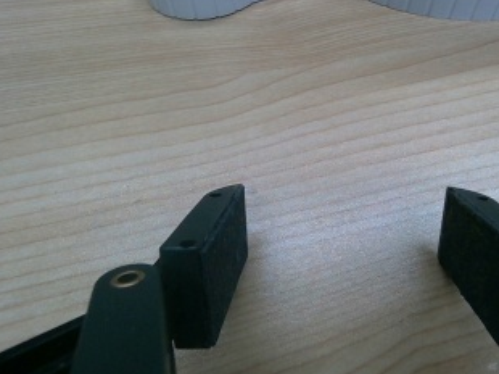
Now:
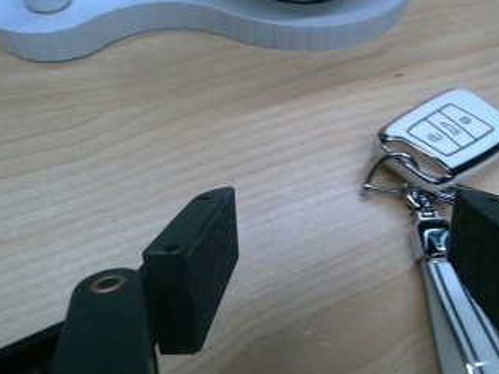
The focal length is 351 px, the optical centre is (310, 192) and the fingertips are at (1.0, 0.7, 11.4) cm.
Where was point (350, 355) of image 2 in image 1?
out of view
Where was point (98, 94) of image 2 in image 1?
[239, 54]
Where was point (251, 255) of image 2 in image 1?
[412, 255]
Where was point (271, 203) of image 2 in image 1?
[436, 194]
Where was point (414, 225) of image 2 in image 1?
out of view
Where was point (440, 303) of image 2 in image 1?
out of view
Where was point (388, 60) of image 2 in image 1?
out of view
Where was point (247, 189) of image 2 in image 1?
[405, 173]
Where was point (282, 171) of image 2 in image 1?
[447, 157]
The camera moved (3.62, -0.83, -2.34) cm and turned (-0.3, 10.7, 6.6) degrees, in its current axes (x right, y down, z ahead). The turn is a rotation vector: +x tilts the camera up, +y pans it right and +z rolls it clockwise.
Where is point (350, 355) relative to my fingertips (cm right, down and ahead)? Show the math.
Match in image 1: out of view, so can't triangulate
Estimated depth ≈ 12.1 cm
Right of the camera = (x − centre x) × depth ÷ focal length = (350 − 310) × 12.1 ÷ 351 = 1.4 cm
Down from the camera = (y − centre y) × depth ÷ focal length = (355 − 192) × 12.1 ÷ 351 = 5.6 cm
Offset = (right, down, depth) − fingertips = (1.4, 5.6, 12.1) − (1.0, 0.7, 11.4) = (0.4, 4.9, 0.7) cm
Between the fingers? no
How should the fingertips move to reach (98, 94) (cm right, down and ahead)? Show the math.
Match in image 1: (239, 54)
Lens distortion: small
With the camera's turn undone = (239, 54) rotated by (0.3, -10.7, -6.6) degrees = (150, 57)
Parallax in x = 150 − 98 = 52 px
Pixels from centre = 150 − 310 = -160 px
Depth = (focal length × move right − pixels from centre × move ahead) ÷ parallax = (351 × 3.62 − (-160) × (-2.34)) ÷ 52 = (1270.62 − 374.4) ÷ 52 = 896.22 ÷ 52 = 17.2 cm
Right of the camera = (x − centre x) × depth ÷ focal length = (98 − 310) × 17.2 ÷ 351 = -10.4 cm
Down from the camera = (y − centre y) × depth ÷ focal length = (94 − 192) × 17.2 ÷ 351 = -4.8 cm
Offset = (right, down, depth) − fingertips = (-10.4, -4.8, 17.2) − (1.0, 0.7, 11.4) = (-11.4, -5.5, 5.8) cm
Between the fingers? no
